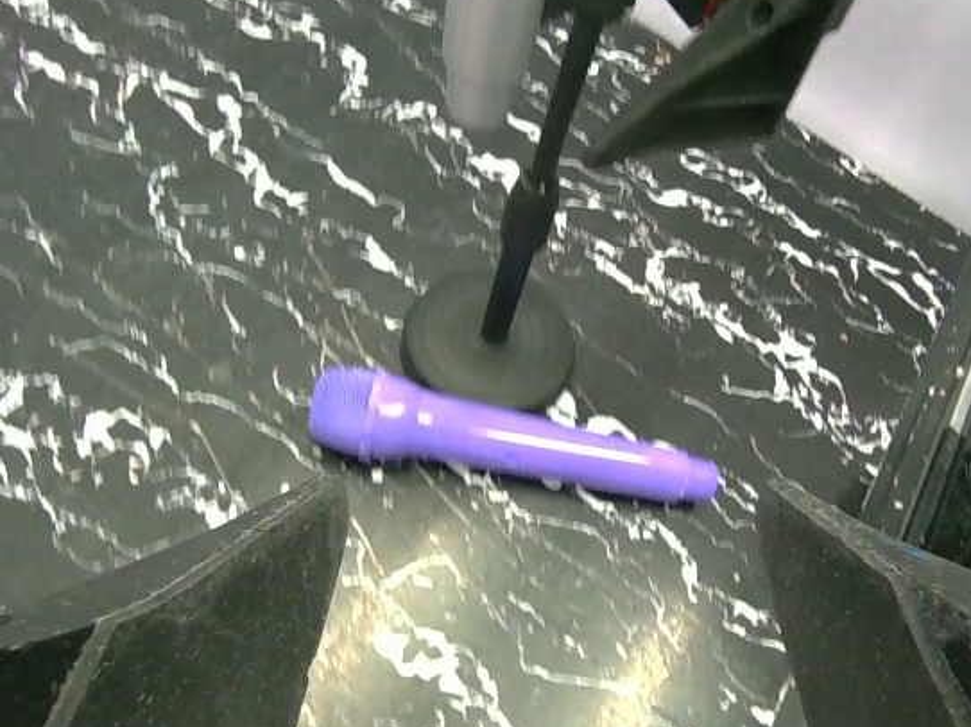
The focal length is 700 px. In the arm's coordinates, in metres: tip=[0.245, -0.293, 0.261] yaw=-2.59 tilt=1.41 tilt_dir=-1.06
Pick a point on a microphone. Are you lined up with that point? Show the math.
Microphone: pixel (491, 9)
Going straight down, the gripper lands at: (437, 684)
Offset right in the image ≈ -0.023 m (measured in the arm's xy plane; from this camera angle, the point appears right of the landing spot)
Offset up in the image ≈ 0.167 m
Image right, in the arm's axes = (cos(yaw), sin(yaw)) = (cos(-2.59), sin(-2.59)) = (-0.852, -0.524)
Image up, in the arm's axes = (-sin(yaw), cos(yaw)) = (0.524, -0.852)
Move = offset right * image right + offset up * image up = -0.023 * (-0.852, -0.524) + 0.167 * (0.524, -0.852) = (0.107, -0.130) m
Target = tip + move = (0.245, -0.293) + (0.107, -0.130) = (0.352, -0.423) m
Distance to move = sqrt(0.107^2 + (-0.130)^2) = 0.168 m
Lined up (within 0.02 m)? 0.168 >= 0.02, so no
